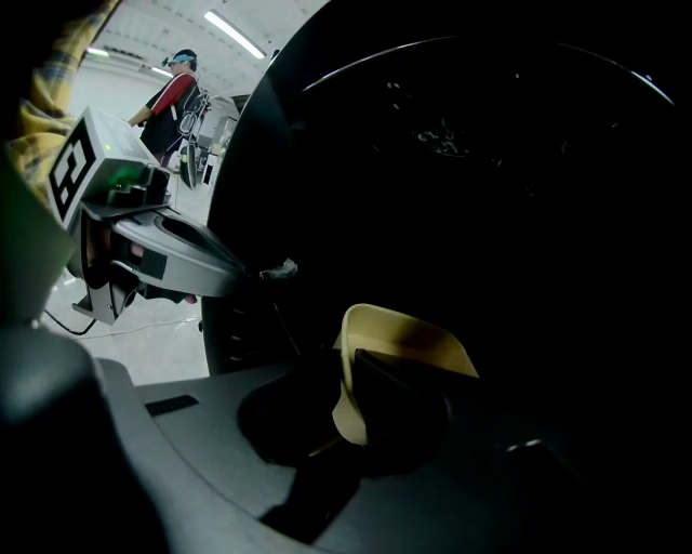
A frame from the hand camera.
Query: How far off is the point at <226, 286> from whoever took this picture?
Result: about 0.106m
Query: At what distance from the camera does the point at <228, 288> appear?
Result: about 0.107m
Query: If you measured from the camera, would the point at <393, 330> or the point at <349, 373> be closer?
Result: the point at <349, 373>
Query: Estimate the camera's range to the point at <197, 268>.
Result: about 0.088m
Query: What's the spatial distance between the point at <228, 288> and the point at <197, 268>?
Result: about 0.027m
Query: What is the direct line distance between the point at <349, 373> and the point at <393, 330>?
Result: about 0.063m
